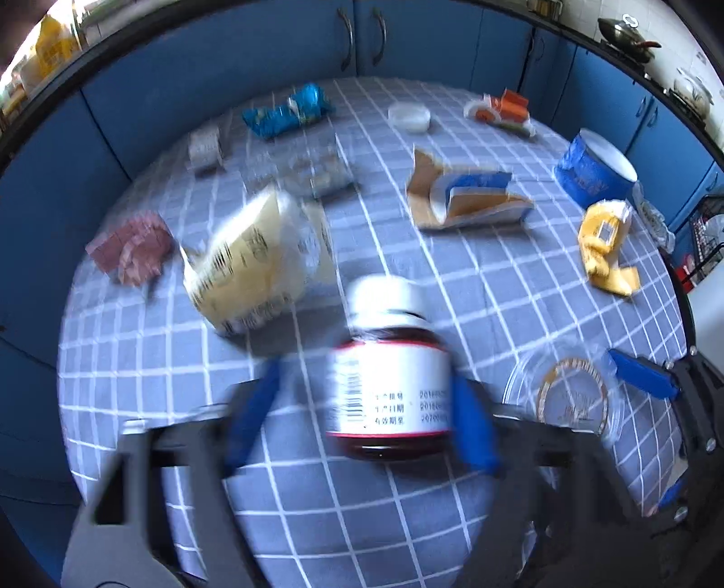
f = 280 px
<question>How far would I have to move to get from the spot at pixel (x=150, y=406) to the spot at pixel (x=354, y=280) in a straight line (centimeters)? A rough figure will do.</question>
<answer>It's about 14 centimeters.</answer>
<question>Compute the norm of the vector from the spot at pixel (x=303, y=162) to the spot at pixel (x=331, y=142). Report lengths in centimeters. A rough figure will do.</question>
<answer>I'd say 5 centimeters.</answer>
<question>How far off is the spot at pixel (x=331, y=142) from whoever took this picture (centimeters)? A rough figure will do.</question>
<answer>I'd say 21 centimeters.</answer>
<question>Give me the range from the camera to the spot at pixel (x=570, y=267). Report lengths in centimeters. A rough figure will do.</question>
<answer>The spot at pixel (x=570, y=267) sits about 15 centimeters away.</answer>
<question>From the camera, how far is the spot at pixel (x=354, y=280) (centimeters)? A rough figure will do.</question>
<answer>15 centimeters from the camera.</answer>
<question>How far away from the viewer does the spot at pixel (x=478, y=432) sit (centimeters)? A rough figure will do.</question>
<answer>7 centimeters, roughly.</answer>
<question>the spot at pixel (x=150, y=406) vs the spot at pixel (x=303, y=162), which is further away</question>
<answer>The spot at pixel (x=303, y=162), I'd say.</answer>
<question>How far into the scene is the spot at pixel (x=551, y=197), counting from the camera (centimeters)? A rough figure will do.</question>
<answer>Its depth is about 18 centimeters.</answer>
